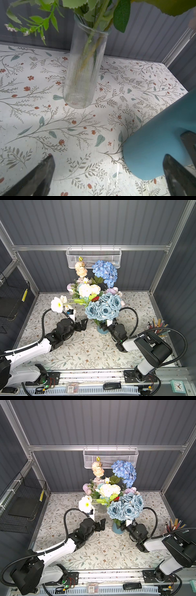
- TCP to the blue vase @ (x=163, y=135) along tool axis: 0.07m
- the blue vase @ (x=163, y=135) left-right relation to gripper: right
